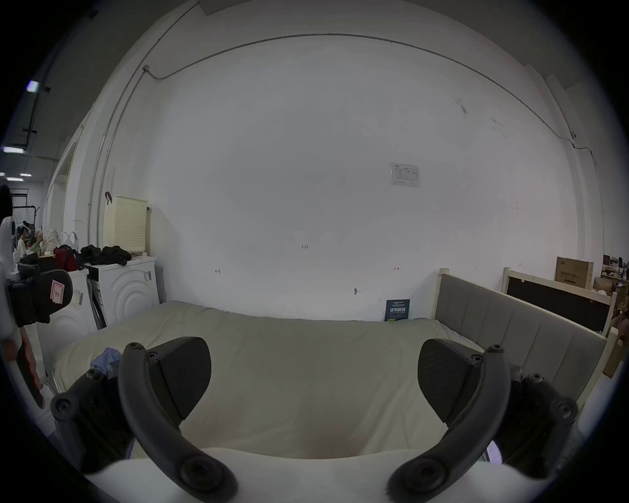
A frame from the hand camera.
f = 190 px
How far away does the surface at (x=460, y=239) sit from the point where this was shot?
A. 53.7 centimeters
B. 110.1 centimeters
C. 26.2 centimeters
B

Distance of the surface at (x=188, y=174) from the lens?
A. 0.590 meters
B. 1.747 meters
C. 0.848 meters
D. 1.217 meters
D

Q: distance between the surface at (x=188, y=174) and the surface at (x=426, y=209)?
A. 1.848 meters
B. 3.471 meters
A

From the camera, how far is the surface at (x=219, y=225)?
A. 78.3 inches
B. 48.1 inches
B

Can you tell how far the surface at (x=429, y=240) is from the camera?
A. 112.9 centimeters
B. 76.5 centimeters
A

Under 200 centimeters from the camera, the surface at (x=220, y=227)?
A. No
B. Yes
B

